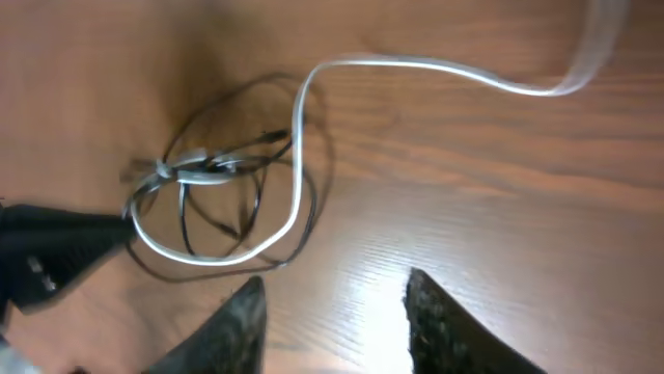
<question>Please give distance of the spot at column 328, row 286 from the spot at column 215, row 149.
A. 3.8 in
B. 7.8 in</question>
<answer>B. 7.8 in</answer>
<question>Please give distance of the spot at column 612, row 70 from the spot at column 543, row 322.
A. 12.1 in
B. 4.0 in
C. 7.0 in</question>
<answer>C. 7.0 in</answer>
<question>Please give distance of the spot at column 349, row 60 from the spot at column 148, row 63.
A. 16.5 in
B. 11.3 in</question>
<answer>B. 11.3 in</answer>
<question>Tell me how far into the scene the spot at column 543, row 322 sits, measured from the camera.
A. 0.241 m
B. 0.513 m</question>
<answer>A. 0.241 m</answer>
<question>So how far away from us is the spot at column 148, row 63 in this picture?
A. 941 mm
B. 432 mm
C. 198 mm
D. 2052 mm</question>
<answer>B. 432 mm</answer>
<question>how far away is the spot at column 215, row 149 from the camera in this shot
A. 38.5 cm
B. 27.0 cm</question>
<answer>A. 38.5 cm</answer>
